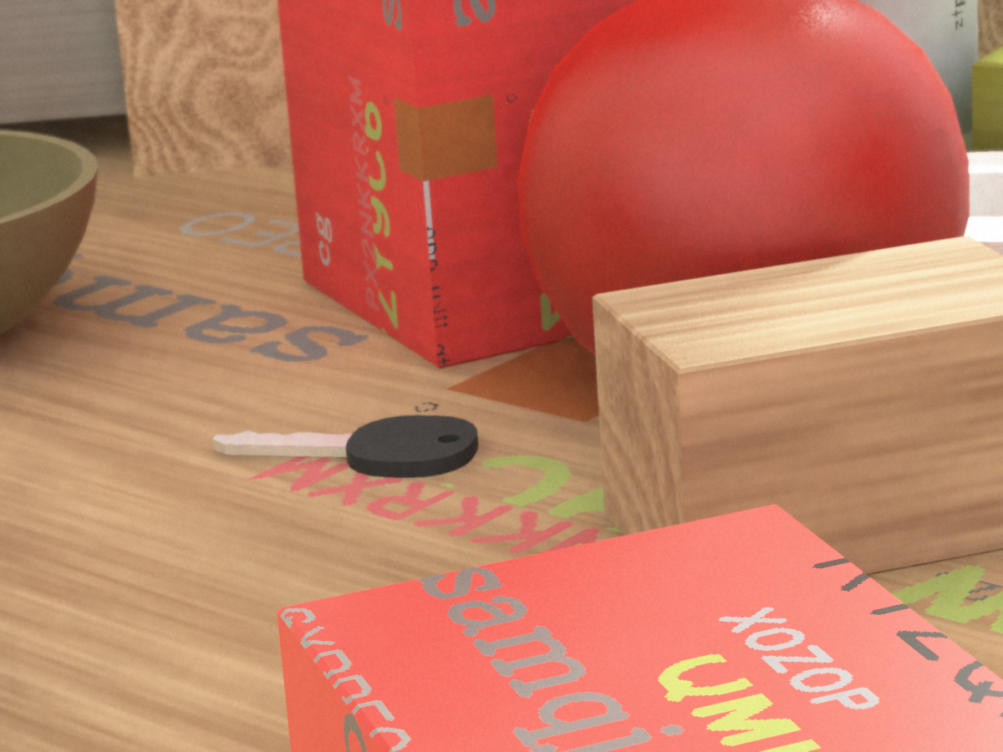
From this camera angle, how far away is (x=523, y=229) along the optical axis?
0.508m

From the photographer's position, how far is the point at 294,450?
502 mm

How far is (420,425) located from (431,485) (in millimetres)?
22

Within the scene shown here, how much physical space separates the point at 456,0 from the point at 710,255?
81 millimetres

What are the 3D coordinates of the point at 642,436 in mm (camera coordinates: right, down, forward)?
(22, 9, 441)

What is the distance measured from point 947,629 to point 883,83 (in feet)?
0.350

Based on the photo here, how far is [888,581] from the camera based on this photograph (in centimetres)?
43.7

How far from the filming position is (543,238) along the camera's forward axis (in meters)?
0.496

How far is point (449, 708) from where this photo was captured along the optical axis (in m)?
0.346

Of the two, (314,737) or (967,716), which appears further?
(314,737)

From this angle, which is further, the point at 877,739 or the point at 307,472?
the point at 307,472

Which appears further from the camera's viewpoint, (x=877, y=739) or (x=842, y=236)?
(x=842, y=236)

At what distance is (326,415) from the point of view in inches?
20.58

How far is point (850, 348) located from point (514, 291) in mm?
129

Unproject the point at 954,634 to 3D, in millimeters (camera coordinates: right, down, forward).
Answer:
(67, 38, 418)

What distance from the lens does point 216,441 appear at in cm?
50.7

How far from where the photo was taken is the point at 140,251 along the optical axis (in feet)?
2.063
